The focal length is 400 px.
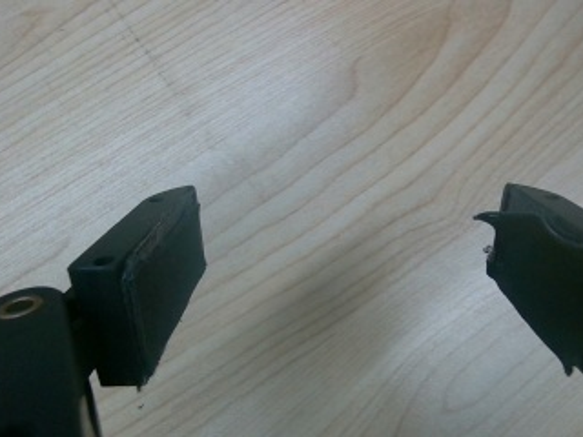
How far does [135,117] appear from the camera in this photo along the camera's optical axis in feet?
0.533

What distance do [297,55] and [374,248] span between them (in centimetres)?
8.7

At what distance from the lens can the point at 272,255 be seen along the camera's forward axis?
150 mm

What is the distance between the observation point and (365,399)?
0.138 metres

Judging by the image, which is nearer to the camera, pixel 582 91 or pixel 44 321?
pixel 44 321

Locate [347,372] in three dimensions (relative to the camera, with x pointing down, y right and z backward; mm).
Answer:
(55, 20, -141)

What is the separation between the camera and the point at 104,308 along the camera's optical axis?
7.3 cm

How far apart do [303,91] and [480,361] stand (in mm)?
125

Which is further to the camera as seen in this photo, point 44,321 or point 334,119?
point 334,119

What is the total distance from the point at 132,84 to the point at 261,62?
0.053 m

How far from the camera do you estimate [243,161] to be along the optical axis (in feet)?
0.517

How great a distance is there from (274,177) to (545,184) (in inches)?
4.31

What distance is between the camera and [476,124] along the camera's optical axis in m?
0.158

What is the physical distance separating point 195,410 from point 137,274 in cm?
8.7

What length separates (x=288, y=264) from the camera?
0.489 ft

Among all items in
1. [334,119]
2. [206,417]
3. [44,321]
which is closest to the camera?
[44,321]

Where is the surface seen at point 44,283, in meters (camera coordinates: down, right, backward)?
(0.024, -0.090, -0.150)

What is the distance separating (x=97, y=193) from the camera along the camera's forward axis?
156 mm

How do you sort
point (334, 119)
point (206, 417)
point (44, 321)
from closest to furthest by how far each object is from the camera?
1. point (44, 321)
2. point (206, 417)
3. point (334, 119)

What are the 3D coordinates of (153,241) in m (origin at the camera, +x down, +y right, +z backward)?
(0.005, -0.028, -0.082)

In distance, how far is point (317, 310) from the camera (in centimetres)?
14.5

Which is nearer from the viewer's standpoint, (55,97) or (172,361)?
(172,361)

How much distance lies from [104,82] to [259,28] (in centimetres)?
6.8
